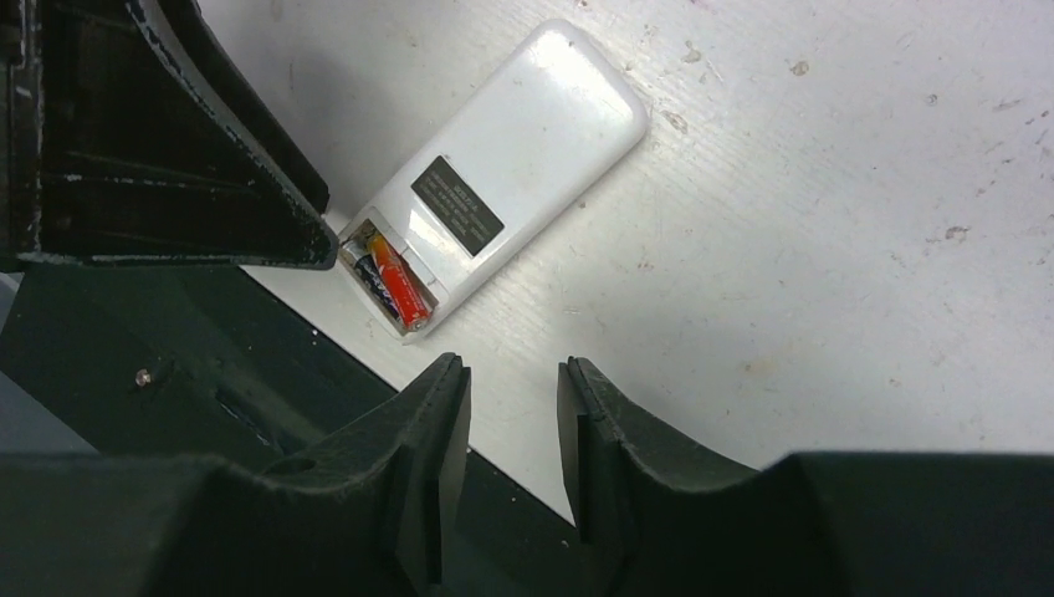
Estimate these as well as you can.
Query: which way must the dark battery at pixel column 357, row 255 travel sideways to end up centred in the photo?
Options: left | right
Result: right
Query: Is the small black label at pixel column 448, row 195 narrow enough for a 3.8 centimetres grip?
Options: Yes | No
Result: Yes
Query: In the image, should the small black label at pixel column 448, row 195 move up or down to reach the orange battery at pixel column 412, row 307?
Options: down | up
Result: down
